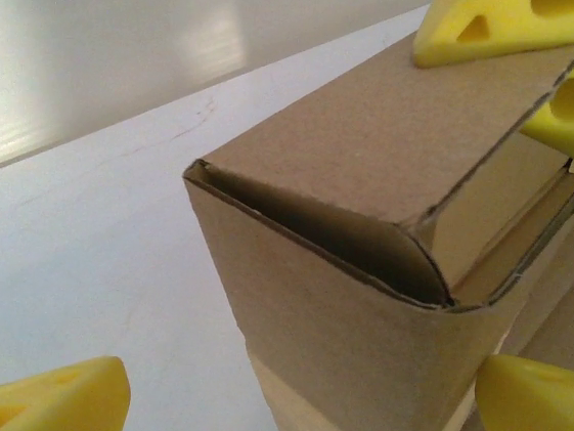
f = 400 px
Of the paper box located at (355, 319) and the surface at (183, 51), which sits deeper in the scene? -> The surface at (183, 51), it's more distant.
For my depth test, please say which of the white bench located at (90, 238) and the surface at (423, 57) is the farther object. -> Farther: the white bench located at (90, 238)
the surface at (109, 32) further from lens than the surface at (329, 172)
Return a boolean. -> true
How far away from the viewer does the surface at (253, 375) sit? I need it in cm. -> The depth is 21.0cm.
